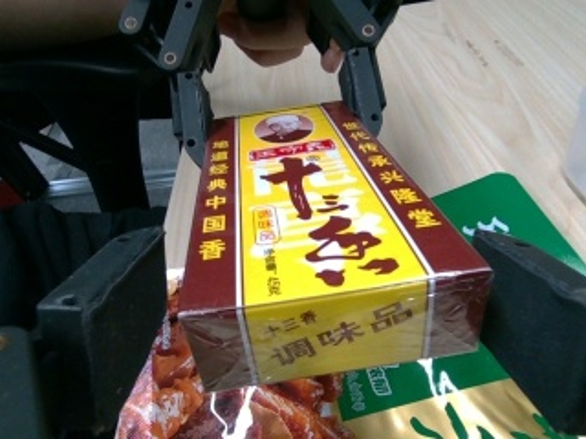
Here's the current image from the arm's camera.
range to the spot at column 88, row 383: 0.06 meters.
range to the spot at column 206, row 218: 0.09 meters.
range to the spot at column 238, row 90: 0.38 meters.
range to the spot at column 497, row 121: 0.30 meters.
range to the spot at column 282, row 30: 0.21 meters.
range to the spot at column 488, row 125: 0.30 meters.
